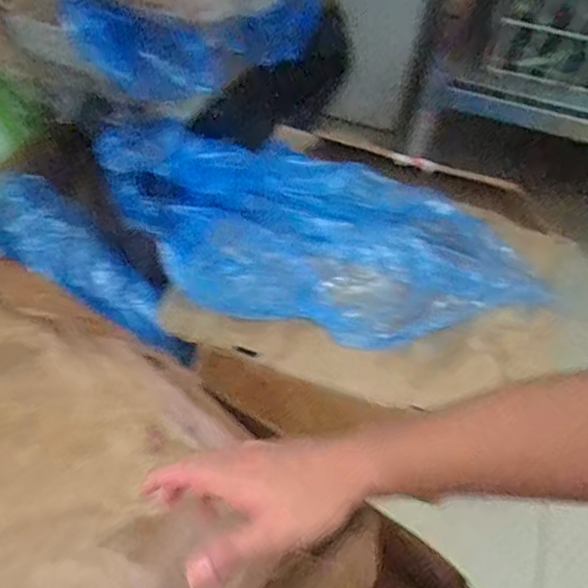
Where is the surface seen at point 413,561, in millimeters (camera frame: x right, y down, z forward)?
(128, 285, 582)

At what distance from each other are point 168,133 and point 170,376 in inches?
14.59

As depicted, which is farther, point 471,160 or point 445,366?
point 471,160

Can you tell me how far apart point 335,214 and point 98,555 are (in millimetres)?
611

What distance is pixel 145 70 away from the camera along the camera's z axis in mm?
748

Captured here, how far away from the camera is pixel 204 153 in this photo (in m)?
0.849

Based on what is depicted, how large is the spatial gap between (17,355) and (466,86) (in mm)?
883

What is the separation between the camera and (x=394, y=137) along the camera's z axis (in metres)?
1.288

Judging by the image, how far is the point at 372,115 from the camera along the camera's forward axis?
4.220ft

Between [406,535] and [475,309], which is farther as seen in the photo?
[475,309]

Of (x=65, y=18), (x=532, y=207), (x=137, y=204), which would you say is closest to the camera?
(x=65, y=18)

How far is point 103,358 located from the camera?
0.703 metres

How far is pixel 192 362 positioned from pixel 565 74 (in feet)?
2.778

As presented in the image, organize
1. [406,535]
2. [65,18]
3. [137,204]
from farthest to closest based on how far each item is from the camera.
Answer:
[137,204]
[65,18]
[406,535]

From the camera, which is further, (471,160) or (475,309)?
(471,160)

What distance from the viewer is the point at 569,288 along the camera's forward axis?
1048 millimetres

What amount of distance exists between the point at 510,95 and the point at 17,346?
3.031ft

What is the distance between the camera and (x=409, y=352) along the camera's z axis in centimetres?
80.0

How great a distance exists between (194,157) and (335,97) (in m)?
0.604

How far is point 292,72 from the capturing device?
3.395ft

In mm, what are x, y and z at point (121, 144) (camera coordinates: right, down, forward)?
(-257, -223, 808)

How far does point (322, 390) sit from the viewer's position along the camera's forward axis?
0.768m

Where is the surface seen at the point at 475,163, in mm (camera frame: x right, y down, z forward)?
(408, -294, 1216)
